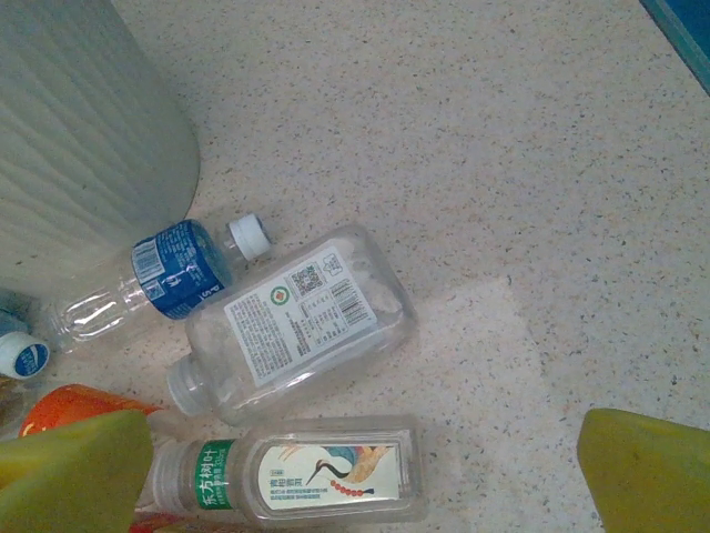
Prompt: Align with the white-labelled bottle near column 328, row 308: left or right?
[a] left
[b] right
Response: [a]

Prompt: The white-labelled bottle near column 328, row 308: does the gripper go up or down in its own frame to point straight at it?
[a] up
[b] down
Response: [b]

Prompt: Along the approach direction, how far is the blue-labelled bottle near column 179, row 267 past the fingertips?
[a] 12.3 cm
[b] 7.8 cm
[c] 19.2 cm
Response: [c]

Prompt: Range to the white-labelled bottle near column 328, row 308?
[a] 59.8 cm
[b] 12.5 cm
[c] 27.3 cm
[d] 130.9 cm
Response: [c]

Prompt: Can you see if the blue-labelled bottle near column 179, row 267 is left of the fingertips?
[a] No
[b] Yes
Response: [b]

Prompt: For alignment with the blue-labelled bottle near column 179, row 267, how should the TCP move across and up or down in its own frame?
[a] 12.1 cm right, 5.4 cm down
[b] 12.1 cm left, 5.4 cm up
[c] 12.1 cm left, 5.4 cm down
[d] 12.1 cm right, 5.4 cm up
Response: [c]

